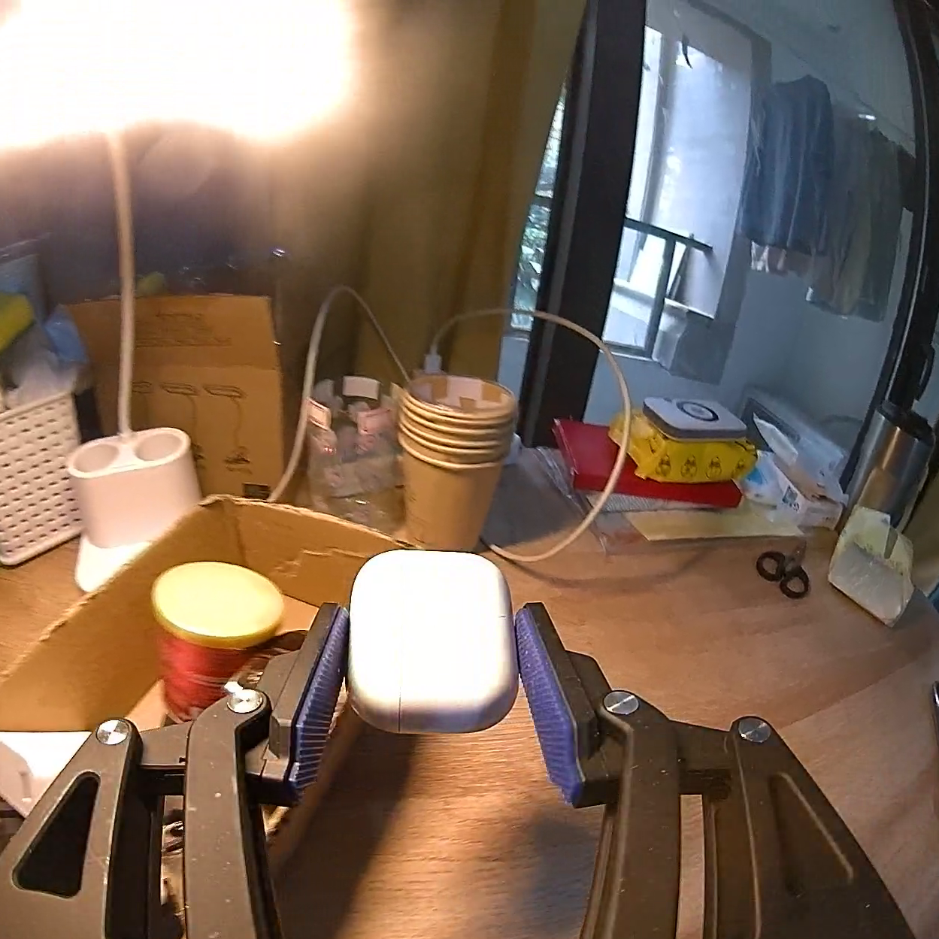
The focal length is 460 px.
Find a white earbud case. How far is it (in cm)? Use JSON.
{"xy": [432, 637], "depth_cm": 10.9}
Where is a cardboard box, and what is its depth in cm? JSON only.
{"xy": [85, 640], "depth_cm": 15.9}
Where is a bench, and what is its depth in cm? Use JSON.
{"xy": [724, 655], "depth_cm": 25.4}
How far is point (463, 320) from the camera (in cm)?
39.5
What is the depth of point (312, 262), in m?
0.342
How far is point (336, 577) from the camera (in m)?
0.250
